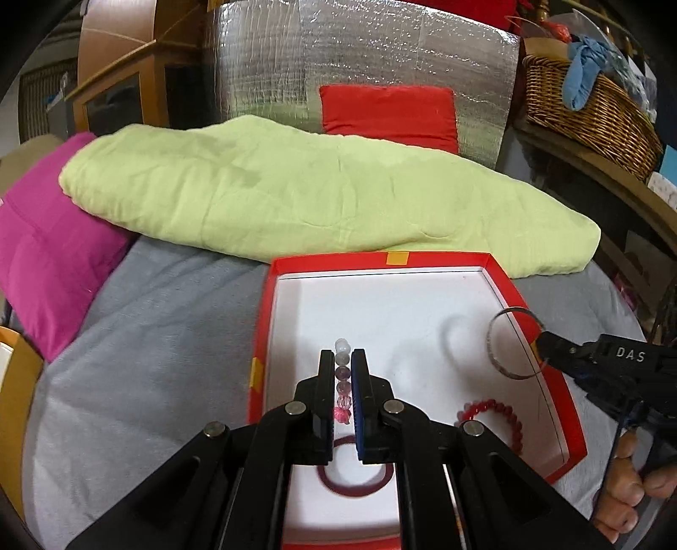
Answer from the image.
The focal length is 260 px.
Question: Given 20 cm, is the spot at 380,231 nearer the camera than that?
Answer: no

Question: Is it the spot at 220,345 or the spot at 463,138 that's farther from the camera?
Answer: the spot at 463,138

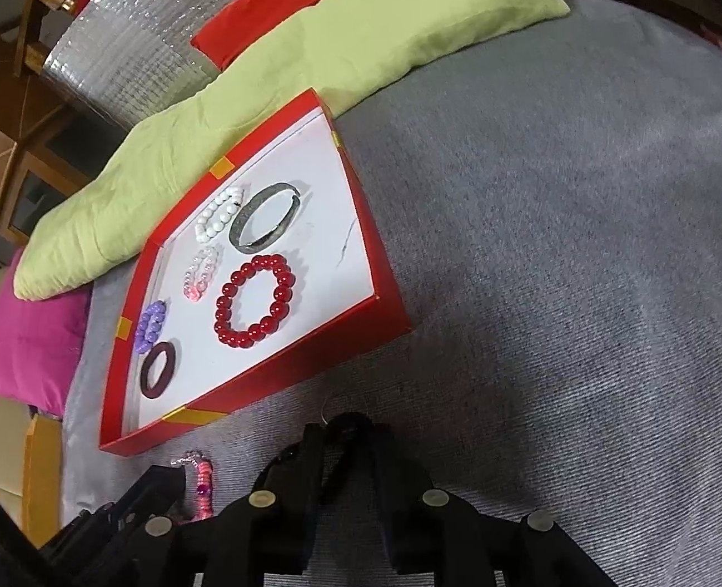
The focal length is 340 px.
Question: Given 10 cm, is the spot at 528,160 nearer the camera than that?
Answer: no

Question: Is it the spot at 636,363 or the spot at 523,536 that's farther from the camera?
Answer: the spot at 636,363

